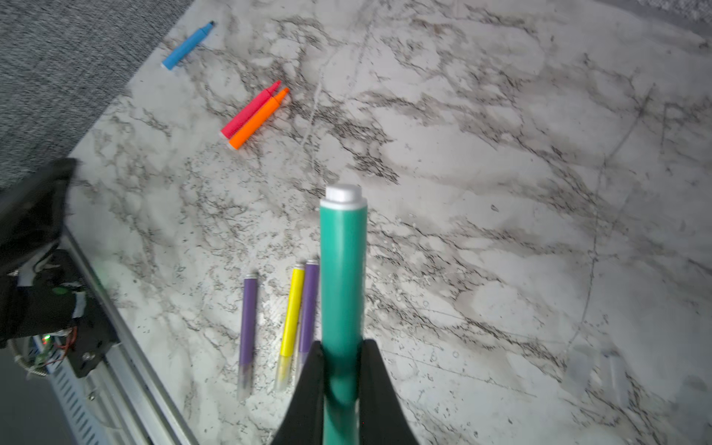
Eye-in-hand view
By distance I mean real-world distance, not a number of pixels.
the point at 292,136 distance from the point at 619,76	40.3 cm.
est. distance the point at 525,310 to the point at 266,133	39.0 cm.
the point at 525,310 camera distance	25.3 cm.
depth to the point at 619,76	28.3 cm.
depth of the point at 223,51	44.4 cm.
